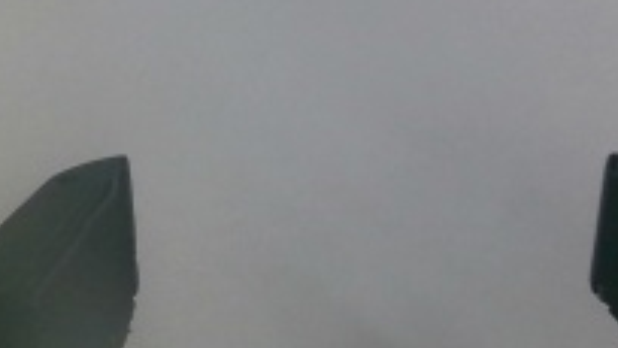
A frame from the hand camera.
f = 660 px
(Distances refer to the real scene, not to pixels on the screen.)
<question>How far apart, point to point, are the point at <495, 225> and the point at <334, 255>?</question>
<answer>Roughly 4.3 cm</answer>
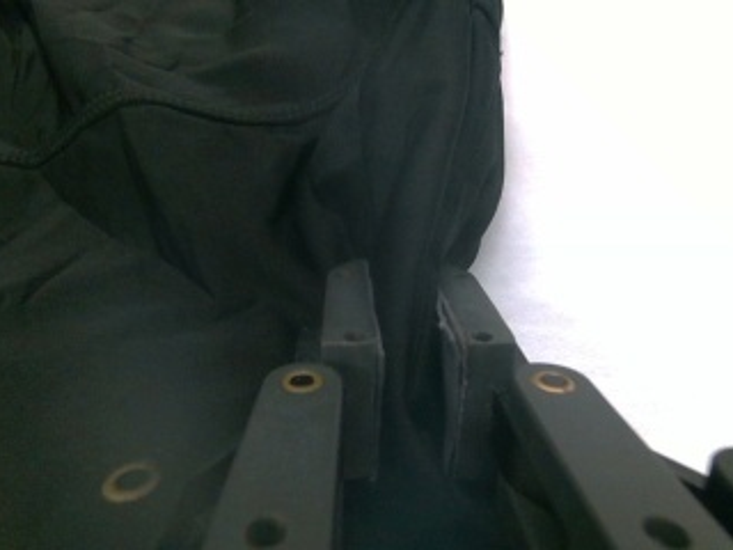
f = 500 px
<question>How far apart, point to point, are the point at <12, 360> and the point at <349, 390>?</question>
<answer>Roughly 10.3 cm</answer>
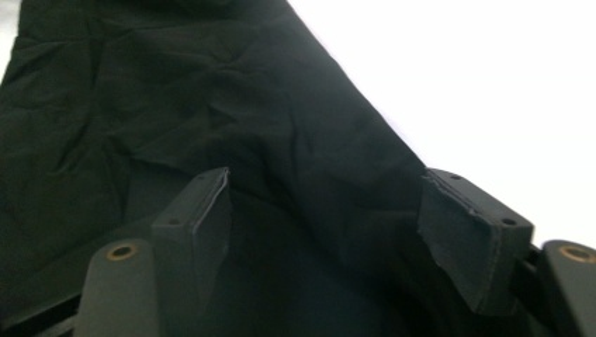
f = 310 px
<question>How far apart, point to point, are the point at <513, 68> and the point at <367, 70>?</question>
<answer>Roughly 9.0 cm</answer>
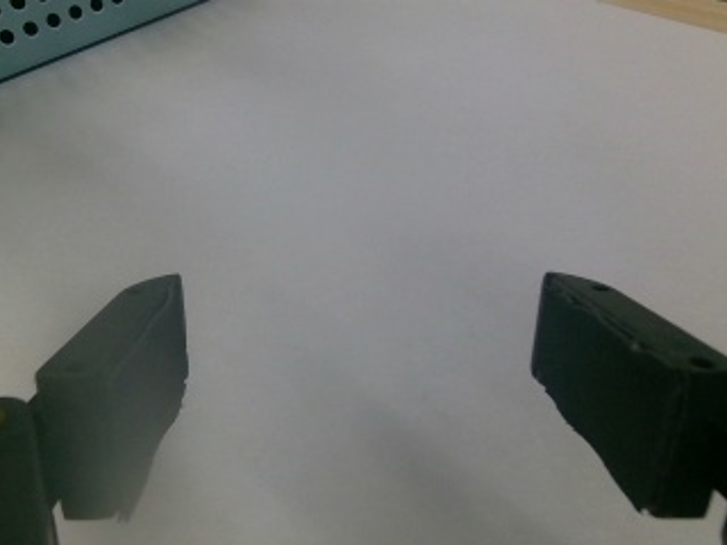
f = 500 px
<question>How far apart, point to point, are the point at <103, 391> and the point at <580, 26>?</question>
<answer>Roughly 35.1 cm</answer>
